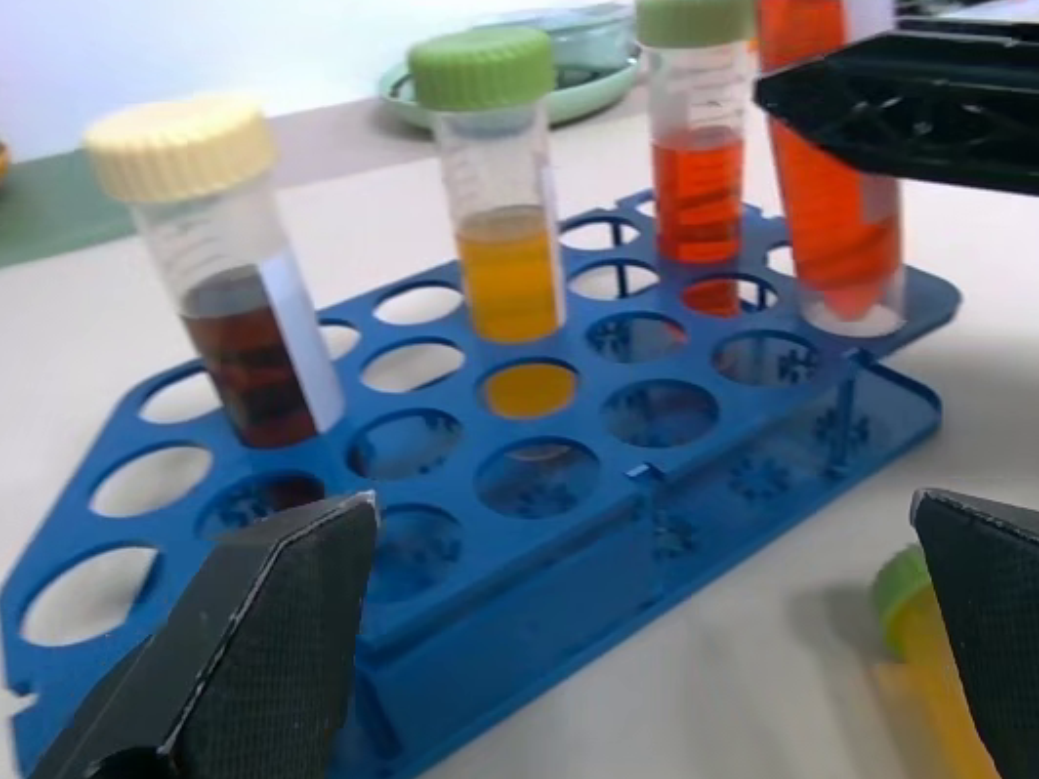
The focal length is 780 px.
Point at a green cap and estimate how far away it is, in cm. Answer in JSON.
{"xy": [493, 67], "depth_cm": 17.0}
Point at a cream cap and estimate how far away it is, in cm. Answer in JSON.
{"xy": [155, 153], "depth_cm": 14.0}
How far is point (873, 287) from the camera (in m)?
0.194
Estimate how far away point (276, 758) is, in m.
0.070
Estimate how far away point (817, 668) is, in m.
0.174
